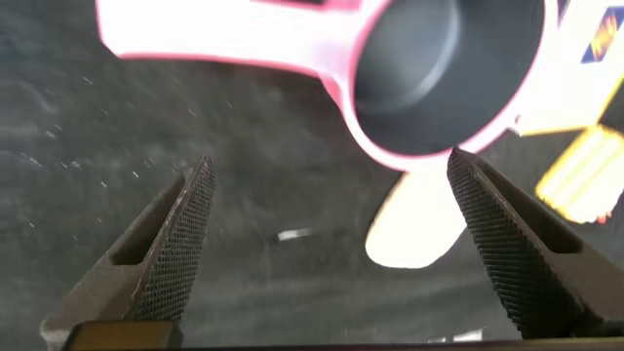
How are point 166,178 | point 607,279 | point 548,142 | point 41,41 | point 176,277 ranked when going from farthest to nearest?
1. point 548,142
2. point 166,178
3. point 41,41
4. point 176,277
5. point 607,279

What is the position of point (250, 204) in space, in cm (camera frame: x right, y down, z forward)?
(-3.4, 1.9, 19.6)

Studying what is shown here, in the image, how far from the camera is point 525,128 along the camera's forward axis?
0.618 ft

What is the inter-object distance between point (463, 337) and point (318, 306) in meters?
0.24

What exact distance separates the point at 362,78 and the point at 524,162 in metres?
0.16

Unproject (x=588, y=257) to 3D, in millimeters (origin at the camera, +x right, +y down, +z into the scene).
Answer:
(64, 19, 71)

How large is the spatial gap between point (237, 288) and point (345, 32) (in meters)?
0.19

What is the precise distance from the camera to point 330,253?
0.779 ft

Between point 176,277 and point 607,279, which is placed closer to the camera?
point 607,279

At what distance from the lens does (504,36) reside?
138 millimetres

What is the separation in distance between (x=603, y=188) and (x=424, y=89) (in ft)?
0.55

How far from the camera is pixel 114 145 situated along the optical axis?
6.18 inches

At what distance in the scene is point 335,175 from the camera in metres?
0.20

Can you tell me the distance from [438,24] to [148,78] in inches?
5.52

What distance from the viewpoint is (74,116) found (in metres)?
0.14

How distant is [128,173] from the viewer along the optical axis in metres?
0.17

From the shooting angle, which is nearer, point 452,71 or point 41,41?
point 41,41

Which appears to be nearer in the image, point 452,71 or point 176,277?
point 176,277

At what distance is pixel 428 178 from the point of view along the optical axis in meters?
0.21

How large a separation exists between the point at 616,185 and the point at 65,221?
0.36 m

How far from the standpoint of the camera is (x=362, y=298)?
282 millimetres

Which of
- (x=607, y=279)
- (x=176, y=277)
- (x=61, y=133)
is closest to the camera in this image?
(x=607, y=279)

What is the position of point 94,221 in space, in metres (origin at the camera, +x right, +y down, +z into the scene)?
(-0.118, 0.027, 0.174)
